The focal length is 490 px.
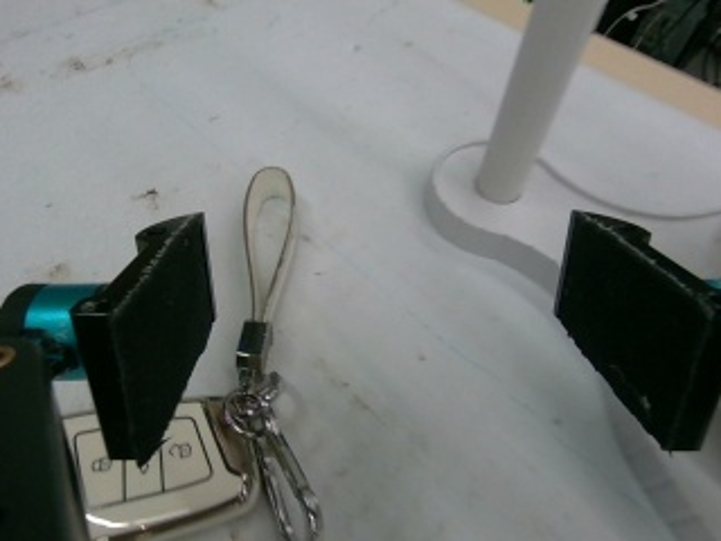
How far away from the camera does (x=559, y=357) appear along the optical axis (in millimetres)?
177

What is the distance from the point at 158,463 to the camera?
134mm

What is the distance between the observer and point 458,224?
20.1cm

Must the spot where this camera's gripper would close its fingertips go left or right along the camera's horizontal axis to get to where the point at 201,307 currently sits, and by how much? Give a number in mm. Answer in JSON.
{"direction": "left", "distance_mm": 39}

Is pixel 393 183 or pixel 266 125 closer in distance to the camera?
pixel 393 183

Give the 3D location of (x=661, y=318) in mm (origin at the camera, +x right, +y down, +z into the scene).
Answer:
(50, 8, 83)

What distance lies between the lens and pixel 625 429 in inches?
6.32

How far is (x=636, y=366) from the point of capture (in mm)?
89

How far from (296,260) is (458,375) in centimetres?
7.7

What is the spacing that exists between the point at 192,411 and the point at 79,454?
3.2cm

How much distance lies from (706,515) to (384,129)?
0.197 metres

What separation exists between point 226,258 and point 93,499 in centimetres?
9.7

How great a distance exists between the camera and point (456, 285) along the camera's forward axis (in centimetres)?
19.4

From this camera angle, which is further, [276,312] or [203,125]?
[203,125]

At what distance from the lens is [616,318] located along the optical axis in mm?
94

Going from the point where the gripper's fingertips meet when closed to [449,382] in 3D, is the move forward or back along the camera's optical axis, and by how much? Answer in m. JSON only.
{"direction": "forward", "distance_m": 0.057}

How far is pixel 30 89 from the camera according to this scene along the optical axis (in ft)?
0.845

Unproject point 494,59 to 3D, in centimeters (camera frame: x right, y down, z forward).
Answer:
(7.9, -12.5, 29.2)

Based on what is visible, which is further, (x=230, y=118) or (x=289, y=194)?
(x=230, y=118)

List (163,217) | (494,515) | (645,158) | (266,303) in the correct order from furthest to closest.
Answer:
(645,158) → (163,217) → (266,303) → (494,515)

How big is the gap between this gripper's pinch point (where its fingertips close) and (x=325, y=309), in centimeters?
7.5

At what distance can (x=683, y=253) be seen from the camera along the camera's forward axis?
192 millimetres

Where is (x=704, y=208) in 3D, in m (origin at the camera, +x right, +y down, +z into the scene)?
(0.154, -0.028, 0.223)

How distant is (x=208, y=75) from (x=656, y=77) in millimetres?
258

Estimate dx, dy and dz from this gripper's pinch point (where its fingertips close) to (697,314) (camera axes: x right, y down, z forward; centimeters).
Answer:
(4.5, 0.0, -3.8)

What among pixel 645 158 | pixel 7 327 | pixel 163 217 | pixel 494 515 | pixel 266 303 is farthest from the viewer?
pixel 645 158
